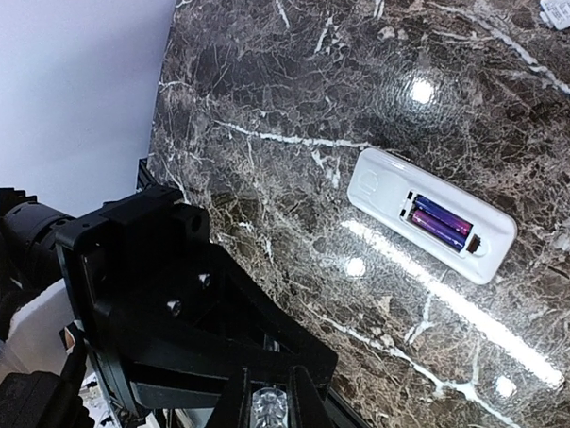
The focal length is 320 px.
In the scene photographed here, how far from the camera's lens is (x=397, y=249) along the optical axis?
0.810 feet

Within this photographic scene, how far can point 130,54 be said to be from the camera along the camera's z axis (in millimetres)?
539

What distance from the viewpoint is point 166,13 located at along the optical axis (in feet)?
1.73

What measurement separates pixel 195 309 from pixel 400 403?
0.23 m

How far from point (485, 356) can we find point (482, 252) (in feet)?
0.28

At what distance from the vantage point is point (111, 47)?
512mm

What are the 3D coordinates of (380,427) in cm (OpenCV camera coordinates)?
(9.7, 21.0, 26.4)

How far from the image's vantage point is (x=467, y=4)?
17.4 cm

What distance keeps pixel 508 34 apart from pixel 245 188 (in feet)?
1.05

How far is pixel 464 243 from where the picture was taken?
186 millimetres

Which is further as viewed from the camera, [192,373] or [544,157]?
[544,157]

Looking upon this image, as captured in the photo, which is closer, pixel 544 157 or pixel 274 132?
pixel 544 157

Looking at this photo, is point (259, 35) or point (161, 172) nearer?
point (259, 35)

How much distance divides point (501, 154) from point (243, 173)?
28.7 centimetres

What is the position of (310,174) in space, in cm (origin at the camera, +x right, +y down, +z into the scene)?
(2.5, -3.8, 30.9)

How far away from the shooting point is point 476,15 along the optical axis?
0.17 metres

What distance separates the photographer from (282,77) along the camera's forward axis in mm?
323
